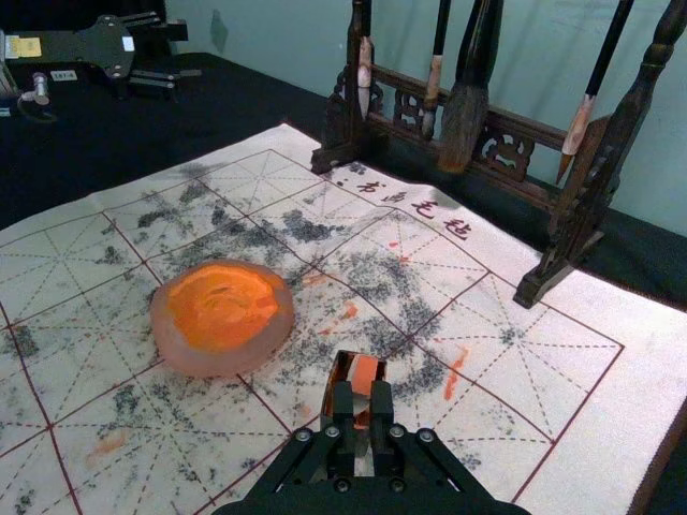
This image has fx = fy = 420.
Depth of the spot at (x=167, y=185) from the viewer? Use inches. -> 17.2 in
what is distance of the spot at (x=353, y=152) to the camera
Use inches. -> 18.1 in
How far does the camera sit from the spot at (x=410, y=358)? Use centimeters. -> 26.6 cm
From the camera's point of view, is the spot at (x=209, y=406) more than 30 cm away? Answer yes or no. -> no
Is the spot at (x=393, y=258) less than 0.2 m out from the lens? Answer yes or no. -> no
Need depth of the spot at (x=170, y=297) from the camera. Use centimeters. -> 29.4 cm
